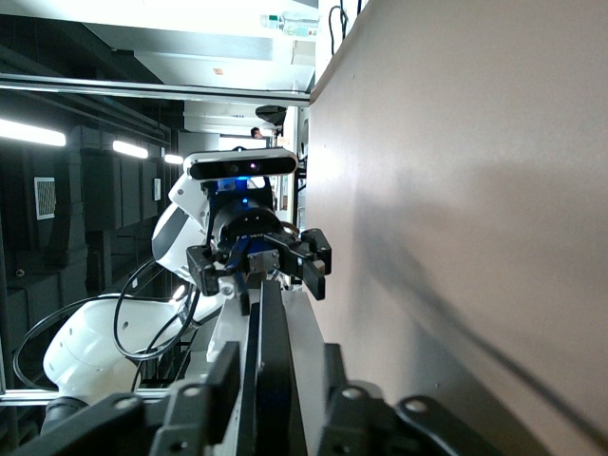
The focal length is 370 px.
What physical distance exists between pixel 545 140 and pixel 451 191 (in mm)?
105

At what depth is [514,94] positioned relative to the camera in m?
0.225

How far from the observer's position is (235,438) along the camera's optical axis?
13.7 centimetres

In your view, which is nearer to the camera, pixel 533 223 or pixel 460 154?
pixel 533 223

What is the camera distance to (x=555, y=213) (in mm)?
191

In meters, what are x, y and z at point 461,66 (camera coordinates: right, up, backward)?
(0.123, 0.130, -0.289)

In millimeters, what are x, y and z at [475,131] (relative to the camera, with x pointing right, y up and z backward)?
(124, 72, -267)

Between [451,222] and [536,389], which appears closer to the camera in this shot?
[536,389]

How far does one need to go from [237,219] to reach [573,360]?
26.7cm

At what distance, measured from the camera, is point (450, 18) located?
307mm

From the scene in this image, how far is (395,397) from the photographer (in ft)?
1.367

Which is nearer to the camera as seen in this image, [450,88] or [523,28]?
[523,28]

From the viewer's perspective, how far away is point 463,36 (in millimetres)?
287

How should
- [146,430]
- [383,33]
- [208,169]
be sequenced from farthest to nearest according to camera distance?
[383,33] > [208,169] > [146,430]

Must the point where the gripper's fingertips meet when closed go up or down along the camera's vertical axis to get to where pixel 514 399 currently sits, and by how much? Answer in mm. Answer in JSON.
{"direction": "down", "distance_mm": 42}

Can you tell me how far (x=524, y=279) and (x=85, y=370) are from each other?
585 millimetres

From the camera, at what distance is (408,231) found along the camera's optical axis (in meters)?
0.393

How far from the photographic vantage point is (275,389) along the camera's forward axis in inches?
4.82

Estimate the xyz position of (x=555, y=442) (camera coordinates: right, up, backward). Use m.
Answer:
(0.128, -0.109, -0.187)

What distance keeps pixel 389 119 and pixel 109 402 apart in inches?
17.04

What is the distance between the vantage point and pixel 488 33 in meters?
0.254

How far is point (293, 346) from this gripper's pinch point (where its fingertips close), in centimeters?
3.2

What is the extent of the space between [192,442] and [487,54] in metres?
0.286

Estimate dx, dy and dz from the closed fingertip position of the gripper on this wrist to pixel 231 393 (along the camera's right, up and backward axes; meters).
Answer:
(-0.019, -0.005, 0.020)

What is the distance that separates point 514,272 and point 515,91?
111 millimetres

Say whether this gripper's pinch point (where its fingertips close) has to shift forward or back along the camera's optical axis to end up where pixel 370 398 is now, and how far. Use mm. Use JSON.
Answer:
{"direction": "back", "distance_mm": 47}

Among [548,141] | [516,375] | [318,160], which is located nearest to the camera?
[548,141]
